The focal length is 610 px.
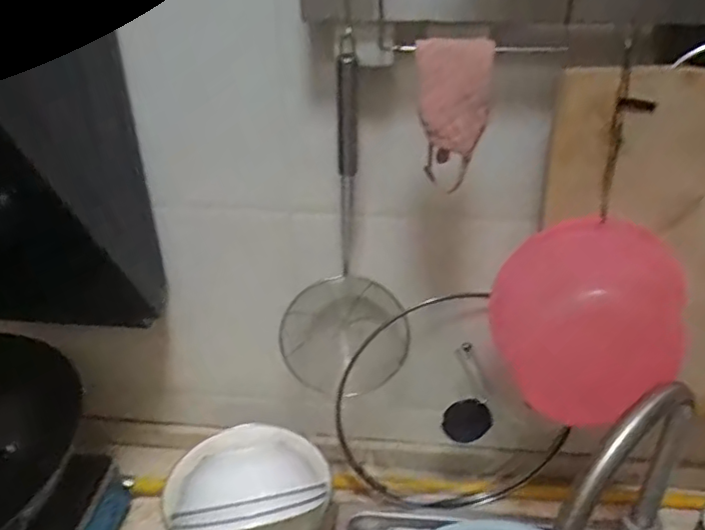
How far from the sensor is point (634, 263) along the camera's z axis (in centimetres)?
52.0

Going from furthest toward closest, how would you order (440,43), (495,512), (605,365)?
(495,512)
(605,365)
(440,43)

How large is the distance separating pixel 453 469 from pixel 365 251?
1.239ft

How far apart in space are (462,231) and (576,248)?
0.179 m

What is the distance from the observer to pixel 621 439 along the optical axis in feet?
1.625

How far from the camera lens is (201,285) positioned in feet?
2.557

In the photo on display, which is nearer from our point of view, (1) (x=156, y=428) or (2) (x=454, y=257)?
(2) (x=454, y=257)

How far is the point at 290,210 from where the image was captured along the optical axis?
0.702 meters

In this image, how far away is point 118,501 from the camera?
79.7cm

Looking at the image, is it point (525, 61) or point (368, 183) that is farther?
point (368, 183)

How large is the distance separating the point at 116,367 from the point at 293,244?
353mm

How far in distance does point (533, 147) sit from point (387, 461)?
50.2 centimetres

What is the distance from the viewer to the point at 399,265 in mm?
737

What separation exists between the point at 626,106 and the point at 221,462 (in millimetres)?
603

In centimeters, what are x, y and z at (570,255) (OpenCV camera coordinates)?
(19.8, -0.9, 55.0)

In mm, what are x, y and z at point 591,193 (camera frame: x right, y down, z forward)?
(236, -70, 599)

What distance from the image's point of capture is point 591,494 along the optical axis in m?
0.512

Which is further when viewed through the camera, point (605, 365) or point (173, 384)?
point (173, 384)

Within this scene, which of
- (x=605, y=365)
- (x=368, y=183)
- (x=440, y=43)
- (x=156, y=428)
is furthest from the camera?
(x=156, y=428)

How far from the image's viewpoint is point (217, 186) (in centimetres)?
72.0

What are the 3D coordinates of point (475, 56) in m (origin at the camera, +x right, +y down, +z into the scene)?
(0.101, -0.170, 0.496)

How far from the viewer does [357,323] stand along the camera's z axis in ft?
2.545

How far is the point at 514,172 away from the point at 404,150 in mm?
117
